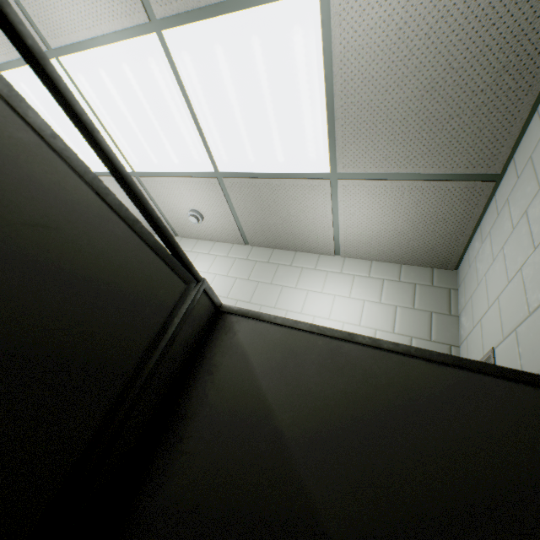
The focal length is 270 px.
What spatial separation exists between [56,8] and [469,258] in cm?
325

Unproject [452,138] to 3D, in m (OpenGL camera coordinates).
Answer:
(1.03, 0.74, -1.52)

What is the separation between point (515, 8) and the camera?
1087 mm

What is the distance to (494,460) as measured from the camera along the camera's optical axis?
2.13 ft

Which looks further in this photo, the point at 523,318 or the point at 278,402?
the point at 523,318

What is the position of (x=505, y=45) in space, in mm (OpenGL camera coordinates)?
(1026, 978, -1175)

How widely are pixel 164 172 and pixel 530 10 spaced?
2.55 meters

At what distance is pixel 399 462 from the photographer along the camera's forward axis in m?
0.69

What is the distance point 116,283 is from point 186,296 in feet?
0.80

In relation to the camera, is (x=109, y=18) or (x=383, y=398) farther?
(x=109, y=18)

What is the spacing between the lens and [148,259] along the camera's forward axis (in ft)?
2.61

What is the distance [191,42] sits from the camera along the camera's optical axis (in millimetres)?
1599

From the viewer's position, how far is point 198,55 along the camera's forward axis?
5.38 ft

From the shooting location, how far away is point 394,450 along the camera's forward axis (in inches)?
27.7

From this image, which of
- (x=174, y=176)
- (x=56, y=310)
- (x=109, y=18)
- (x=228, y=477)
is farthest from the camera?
(x=174, y=176)

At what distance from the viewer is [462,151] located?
156 cm

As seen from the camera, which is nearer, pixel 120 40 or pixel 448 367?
pixel 448 367

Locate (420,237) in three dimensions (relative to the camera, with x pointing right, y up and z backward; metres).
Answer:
(1.19, 0.26, -2.13)

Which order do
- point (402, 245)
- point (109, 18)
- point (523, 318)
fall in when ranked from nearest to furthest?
point (523, 318) < point (109, 18) < point (402, 245)

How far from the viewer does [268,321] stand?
1.02 meters

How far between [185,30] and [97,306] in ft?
5.64

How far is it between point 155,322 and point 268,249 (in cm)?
217

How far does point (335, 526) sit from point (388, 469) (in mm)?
184
